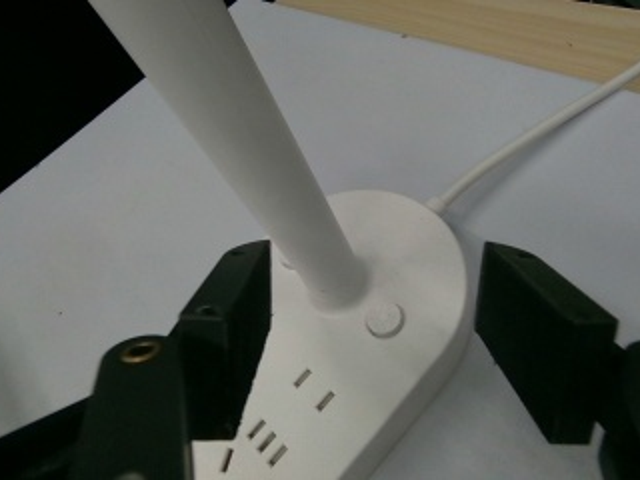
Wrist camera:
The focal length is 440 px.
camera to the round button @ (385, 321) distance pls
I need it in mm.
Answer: 163 mm.
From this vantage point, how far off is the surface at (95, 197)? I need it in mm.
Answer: 328 mm.
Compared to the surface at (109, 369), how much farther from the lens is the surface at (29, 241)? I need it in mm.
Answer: 263 mm.
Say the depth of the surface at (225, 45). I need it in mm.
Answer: 90 mm.
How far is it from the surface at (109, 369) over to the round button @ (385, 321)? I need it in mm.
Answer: 114 mm.
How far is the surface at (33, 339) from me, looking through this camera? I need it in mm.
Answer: 268 mm.
